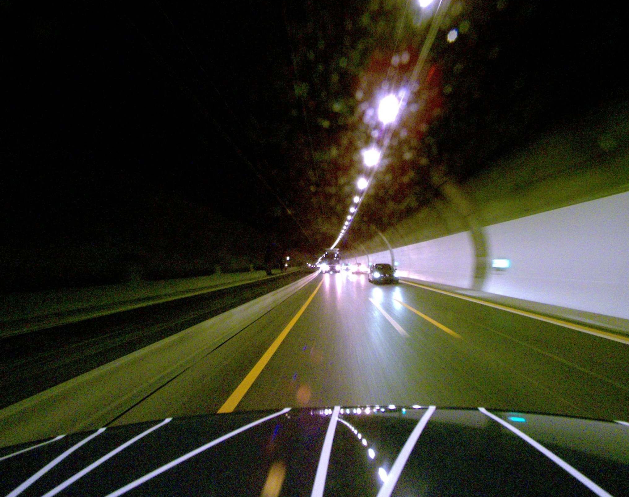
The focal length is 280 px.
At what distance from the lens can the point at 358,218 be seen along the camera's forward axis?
34230mm

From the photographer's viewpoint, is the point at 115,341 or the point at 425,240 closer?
the point at 115,341

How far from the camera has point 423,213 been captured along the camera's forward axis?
17.9 m

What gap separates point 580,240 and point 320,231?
51225 mm

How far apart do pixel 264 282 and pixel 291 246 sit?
3252 centimetres

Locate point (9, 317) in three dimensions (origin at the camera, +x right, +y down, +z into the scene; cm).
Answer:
(-882, 204, 893)

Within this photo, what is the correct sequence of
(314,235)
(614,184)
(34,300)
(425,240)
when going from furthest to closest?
(314,235) → (425,240) → (34,300) → (614,184)

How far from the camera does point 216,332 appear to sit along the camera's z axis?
5.47 metres

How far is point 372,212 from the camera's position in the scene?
27.6 m

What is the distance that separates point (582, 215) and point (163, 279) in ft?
60.8

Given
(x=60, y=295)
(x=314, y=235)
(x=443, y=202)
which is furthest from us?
(x=314, y=235)

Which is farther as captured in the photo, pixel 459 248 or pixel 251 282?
pixel 251 282

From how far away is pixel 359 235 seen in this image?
46.6m

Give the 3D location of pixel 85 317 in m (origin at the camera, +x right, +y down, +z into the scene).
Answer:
(-7.70, 2.36, 10.17)

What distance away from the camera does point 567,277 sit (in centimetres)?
783

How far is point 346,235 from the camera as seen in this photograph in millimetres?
55537

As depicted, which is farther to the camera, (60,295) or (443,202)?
(443,202)

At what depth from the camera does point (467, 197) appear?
12.1 m

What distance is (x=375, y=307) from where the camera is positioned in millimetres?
9936

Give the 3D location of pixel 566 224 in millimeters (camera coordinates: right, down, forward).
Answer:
(7516, -730, 7772)

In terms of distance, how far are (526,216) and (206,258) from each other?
795 inches

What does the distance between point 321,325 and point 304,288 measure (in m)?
11.3

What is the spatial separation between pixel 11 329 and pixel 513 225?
1630 centimetres
